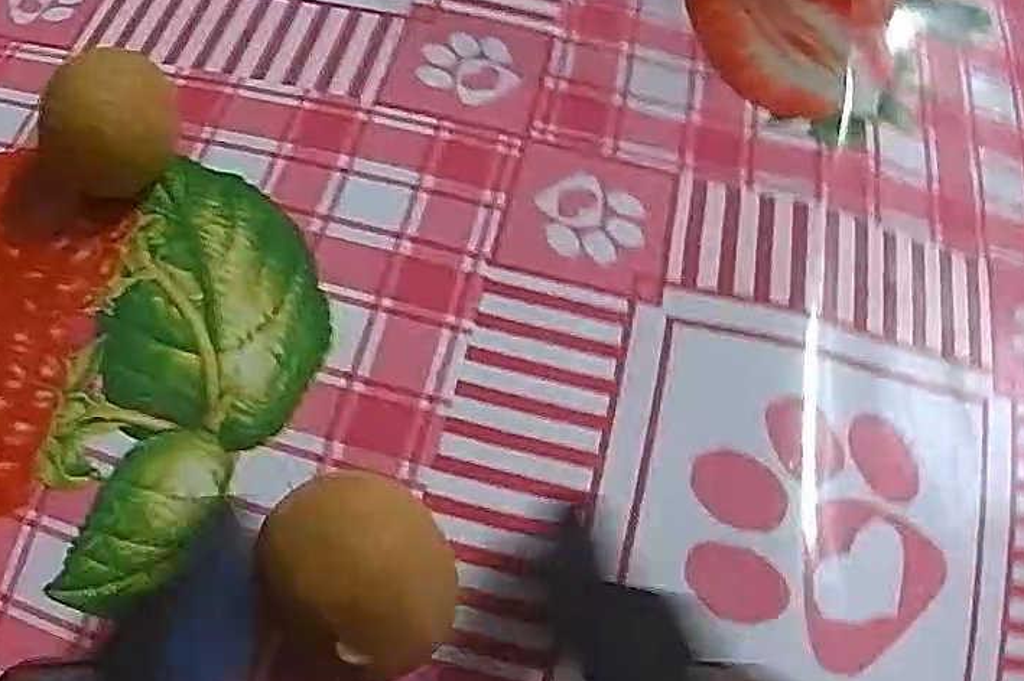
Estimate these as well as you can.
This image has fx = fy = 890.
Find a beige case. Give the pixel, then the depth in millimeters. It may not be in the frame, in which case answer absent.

absent

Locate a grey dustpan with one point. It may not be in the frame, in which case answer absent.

absent

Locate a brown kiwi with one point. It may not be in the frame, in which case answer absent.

(358, 574)

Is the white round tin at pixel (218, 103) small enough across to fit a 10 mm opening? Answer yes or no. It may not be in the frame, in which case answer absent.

absent

